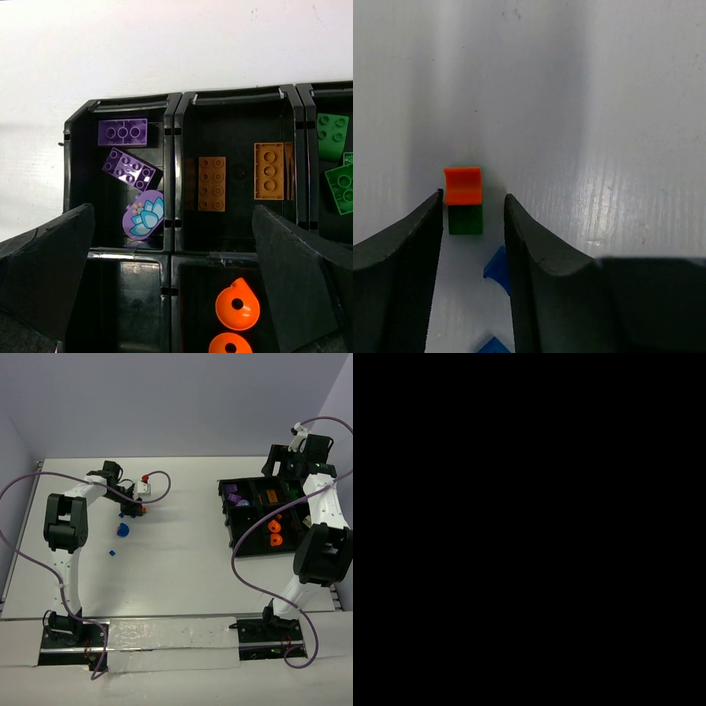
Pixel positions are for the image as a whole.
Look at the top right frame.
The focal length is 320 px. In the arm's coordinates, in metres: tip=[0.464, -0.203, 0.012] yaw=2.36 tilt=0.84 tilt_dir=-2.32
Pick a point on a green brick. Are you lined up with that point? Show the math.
Green brick: pixel (465, 220)
Going straight down, the gripper lands at: (472, 199)
Offset right in the image ≈ -0.003 m
Offset up in the image ≈ -0.008 m
Image right, in the arm's axes = (cos(yaw), sin(yaw)) = (cos(2.36), sin(2.36)) = (-0.710, 0.704)
Image up, in the arm's axes = (-sin(yaw), cos(yaw)) = (-0.704, -0.710)
Move = offset right * image right + offset up * image up = -0.003 * (-0.710, 0.704) + (-0.008) * (-0.704, -0.710) = (0.008, 0.004) m
New position = tip + move = (0.464, -0.203) + (0.008, 0.004) = (0.472, -0.199) m
Length of the move = sqrt(0.008^2 + 0.004^2) = 0.009 m
Lined up (within 0.02 m)? 0.009 < 0.02, so yes
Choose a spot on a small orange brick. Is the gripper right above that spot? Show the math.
Small orange brick: pixel (463, 185)
Going straight down, the gripper lands at: (472, 199)
Offset right in the image ≈ -0.004 m
Offset up in the image ≈ 0.009 m
Image right, in the arm's axes = (cos(yaw), sin(yaw)) = (cos(2.36), sin(2.36)) = (-0.710, 0.704)
Image up, in the arm's axes = (-sin(yaw), cos(yaw)) = (-0.704, -0.710)
Move = offset right * image right + offset up * image up = -0.004 * (-0.710, 0.704) + 0.009 * (-0.704, -0.710) = (-0.003, -0.009) m
New position = tip + move = (0.464, -0.203) + (-0.003, -0.009) = (0.461, -0.212) m
Length of the move = sqrt((-0.003)^2 + (-0.009)^2) = 0.009 m
Lined up (within 0.02 m)? 0.009 < 0.02, so yes
